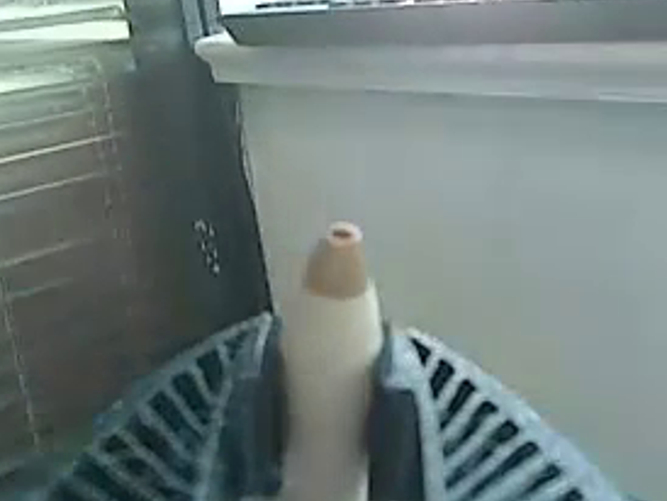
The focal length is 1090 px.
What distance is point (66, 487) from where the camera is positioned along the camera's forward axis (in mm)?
101

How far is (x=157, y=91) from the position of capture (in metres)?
0.82

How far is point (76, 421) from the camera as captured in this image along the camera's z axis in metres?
0.80

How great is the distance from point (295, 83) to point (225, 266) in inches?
7.24

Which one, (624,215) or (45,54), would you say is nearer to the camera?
(624,215)

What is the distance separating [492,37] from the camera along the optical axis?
56.7 centimetres

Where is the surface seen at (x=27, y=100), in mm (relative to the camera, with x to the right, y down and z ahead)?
(-210, -104, 762)

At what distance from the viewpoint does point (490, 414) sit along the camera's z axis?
114mm

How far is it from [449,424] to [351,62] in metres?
0.56

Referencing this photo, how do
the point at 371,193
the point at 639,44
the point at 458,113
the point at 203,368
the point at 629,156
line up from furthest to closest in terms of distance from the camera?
the point at 371,193, the point at 458,113, the point at 629,156, the point at 639,44, the point at 203,368

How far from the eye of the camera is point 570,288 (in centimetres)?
62.3

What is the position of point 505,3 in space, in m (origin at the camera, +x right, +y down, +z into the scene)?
(0.087, -0.126, 0.546)

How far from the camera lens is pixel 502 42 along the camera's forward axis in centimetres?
56.3

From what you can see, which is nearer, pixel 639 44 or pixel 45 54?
pixel 639 44

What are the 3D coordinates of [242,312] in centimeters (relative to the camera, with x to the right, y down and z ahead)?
(-7.0, 4.7, 85.4)

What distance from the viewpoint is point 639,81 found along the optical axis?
508 mm

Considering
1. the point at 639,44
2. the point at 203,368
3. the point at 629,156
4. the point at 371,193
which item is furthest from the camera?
the point at 371,193

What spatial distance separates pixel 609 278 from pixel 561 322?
0.05 m

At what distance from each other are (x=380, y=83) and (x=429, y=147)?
0.05 m

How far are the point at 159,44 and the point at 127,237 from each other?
144mm

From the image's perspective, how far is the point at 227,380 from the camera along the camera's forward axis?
11.9cm

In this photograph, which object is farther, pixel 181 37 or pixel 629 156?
pixel 181 37
